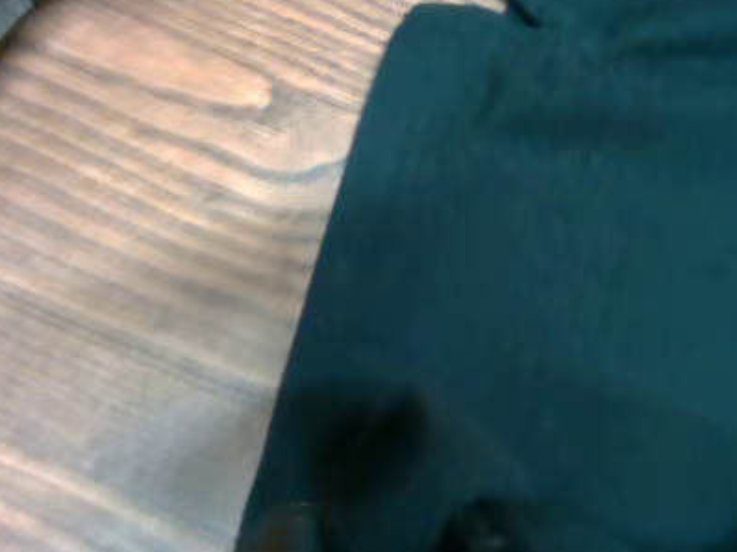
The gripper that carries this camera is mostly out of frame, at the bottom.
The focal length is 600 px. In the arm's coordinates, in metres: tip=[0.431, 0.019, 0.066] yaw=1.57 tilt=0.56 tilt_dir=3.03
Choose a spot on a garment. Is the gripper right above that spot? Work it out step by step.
Garment: at (636, 365)
Going straight down, the gripper lands at: (372, 471)
Offset right in the picture ≈ 0.073 m
Offset up in the picture ≈ 0.029 m
Picture right, in the arm's axes = (cos(yaw), sin(yaw)) = (cos(1.57), sin(1.57)) = (0.001, 1.000)
Picture up, in the arm's axes = (-sin(yaw), cos(yaw)) = (-1.000, 0.001)
Move = offset right * picture right + offset up * picture up = 0.073 * (0.001, 1.000) + 0.029 * (-1.000, 0.001) = (-0.029, 0.073) m
Target = tip + move = (0.431, 0.019) + (-0.029, 0.073) = (0.402, 0.092) m
Distance to move = sqrt((-0.029)^2 + 0.073^2) = 0.079 m
Lined up (within 0.02 m)? 0.079 >= 0.02, so no
